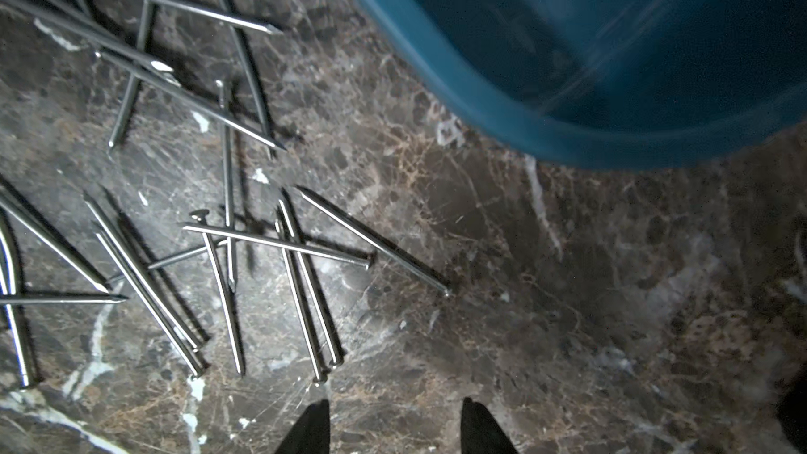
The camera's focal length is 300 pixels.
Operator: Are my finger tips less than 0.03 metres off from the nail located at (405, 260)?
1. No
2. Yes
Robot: 1
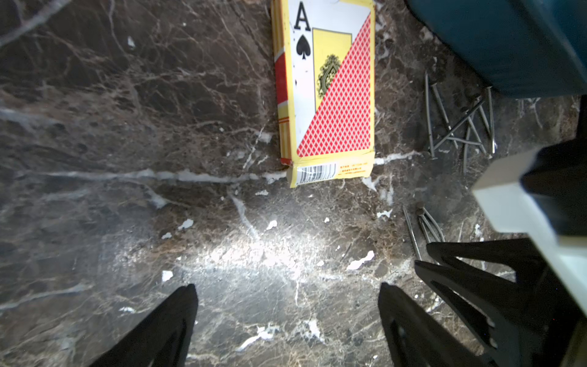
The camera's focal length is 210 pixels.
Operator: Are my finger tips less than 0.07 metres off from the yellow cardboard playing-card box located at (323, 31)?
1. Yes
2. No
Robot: 2
